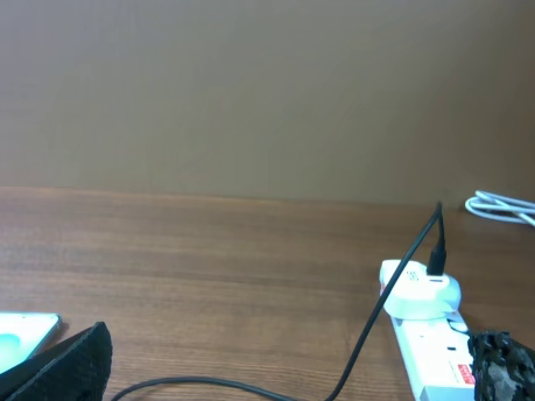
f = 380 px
**Question:** Which way is the phone at (11, 333), left or right of the gripper jaws?
**Answer:** Left

**Question:** Report the distance the phone at (11, 333) lies ahead of the fingertips along the gripper's heading.
**Answer:** Approx. 0.175 m

